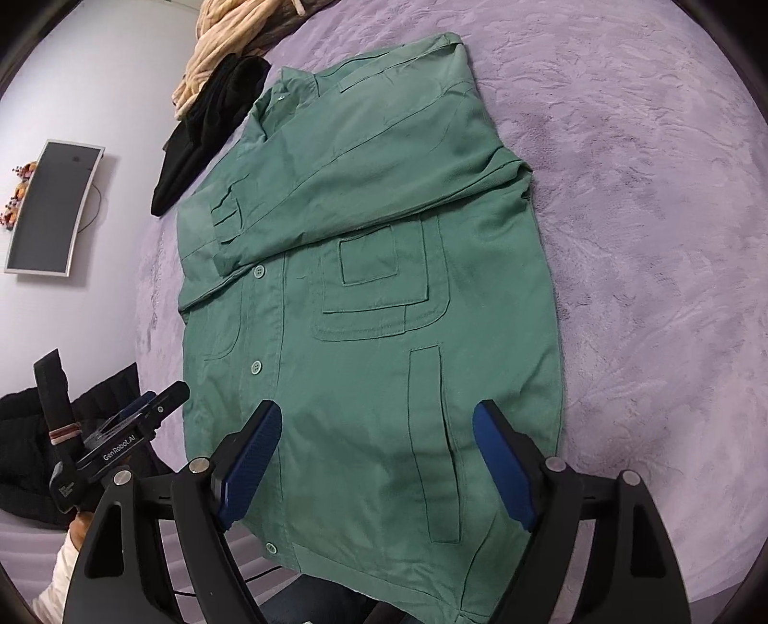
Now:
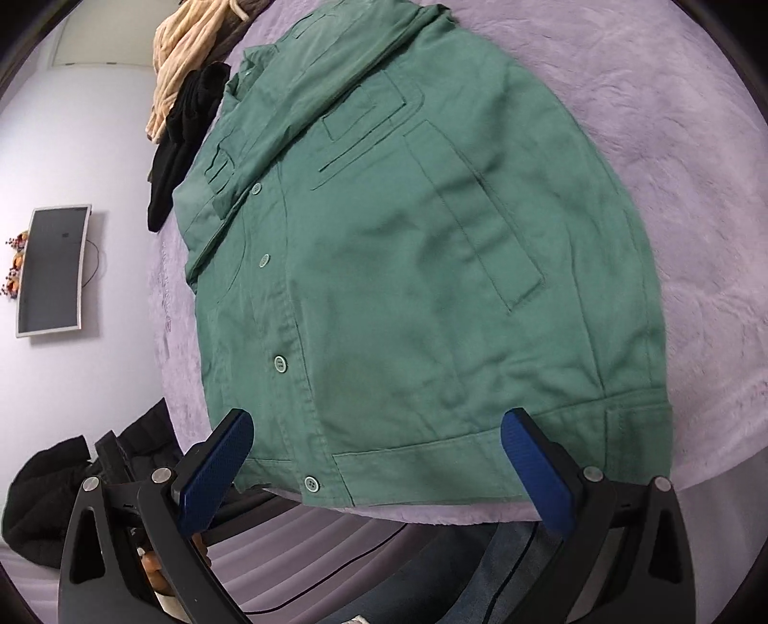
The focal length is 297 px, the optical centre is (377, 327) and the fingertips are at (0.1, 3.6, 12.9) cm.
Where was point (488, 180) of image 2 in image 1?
[461, 452]
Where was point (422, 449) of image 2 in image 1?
[354, 571]
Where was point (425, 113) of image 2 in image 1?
[442, 333]
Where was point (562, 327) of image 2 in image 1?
[455, 569]
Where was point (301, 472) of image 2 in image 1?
[264, 538]
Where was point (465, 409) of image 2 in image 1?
[385, 571]
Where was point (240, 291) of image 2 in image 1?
[230, 373]
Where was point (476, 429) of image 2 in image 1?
[389, 581]
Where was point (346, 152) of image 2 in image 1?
[353, 313]
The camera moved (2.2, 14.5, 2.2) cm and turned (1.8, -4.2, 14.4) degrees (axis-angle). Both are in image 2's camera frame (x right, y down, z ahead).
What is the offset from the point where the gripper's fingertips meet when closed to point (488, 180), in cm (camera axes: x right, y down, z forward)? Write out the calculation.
Match in image 1: (461, 452)
Lens distortion: too large to triangulate
Depth by eye ≈ 13.7 cm
Right of the camera ≈ 6.0 cm
Down from the camera ≈ -7.9 cm
Offset = (right, down, depth) - fingertips = (6.0, -7.9, 13.7) - (0.1, 3.6, 12.9) = (5.9, -11.5, 0.8) cm
Would closing now pinch that exact spot? no
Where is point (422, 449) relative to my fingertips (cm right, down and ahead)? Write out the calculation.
Match in image 1: (354, 571)
Lens distortion: too large to triangulate
Depth by eye ≈ 16.1 cm
Right of the camera ≈ 2.6 cm
Down from the camera ≈ 7.1 cm
Offset = (right, down, depth) - fingertips = (2.6, 7.1, 16.1) - (0.1, 3.6, 12.9) = (2.5, 3.5, 3.2) cm
Would closing now pinch that exact spot? no
